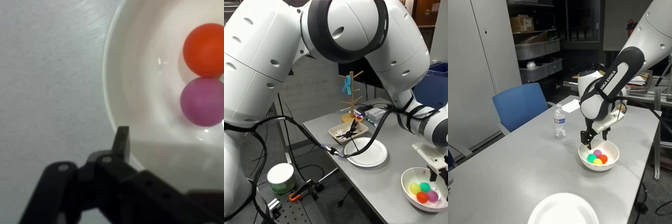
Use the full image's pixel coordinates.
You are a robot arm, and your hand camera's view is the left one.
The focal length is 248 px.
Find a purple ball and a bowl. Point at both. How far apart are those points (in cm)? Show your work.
Purple ball: at (206, 101), depth ≈ 18.0 cm
Bowl: at (146, 55), depth ≈ 18.9 cm
Offset across the image ≈ 5.6 cm
Depth offset = 18.9 - 18.0 = 0.9 cm
Straight-line distance = sqrt(offset across the image^2 + depth offset^2) = sqrt(5.6^2 + 0.9^2) = 5.7 cm
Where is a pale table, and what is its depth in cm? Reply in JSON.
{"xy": [11, 89], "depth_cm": 25.6}
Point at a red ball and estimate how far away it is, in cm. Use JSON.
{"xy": [211, 48], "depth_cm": 17.2}
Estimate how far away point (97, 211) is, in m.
0.29
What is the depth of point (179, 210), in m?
0.08
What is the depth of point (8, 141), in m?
0.28
